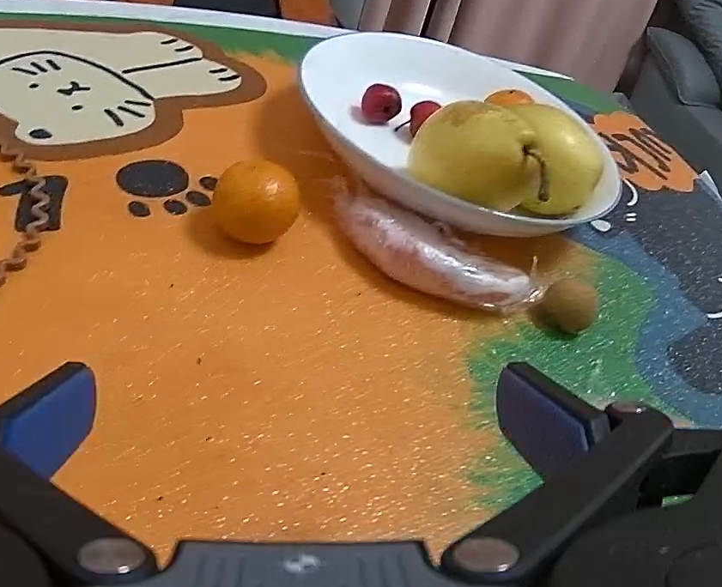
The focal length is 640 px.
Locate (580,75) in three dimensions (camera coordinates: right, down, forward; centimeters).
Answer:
(76.9, -72.2, 201.3)

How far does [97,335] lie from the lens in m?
0.232

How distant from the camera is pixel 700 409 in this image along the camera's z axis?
30.1 cm

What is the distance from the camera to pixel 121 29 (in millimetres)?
418

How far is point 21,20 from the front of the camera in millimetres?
397

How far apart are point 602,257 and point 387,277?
154mm

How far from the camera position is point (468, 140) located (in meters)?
0.290

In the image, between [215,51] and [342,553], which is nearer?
[342,553]

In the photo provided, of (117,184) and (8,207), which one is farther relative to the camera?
(117,184)

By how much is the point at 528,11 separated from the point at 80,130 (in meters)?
1.742

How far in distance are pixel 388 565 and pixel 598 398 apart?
0.252 m

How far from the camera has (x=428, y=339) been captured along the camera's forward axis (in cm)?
28.5

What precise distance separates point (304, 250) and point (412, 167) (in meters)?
0.070

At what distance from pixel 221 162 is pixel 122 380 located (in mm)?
153

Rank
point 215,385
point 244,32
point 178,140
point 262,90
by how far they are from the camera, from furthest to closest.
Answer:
point 244,32, point 262,90, point 178,140, point 215,385

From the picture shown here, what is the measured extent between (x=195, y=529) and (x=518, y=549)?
15.2cm

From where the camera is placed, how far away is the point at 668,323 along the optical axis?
1.145ft

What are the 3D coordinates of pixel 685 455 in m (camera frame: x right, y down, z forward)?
(0.051, 0.026, 0.089)

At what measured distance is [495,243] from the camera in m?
0.350

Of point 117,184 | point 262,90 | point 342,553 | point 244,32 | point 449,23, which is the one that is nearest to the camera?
point 342,553

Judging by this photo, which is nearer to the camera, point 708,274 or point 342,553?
point 342,553

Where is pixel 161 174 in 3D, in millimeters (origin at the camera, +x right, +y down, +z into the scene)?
(-102, -60, 312)

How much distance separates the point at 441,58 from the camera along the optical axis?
440mm
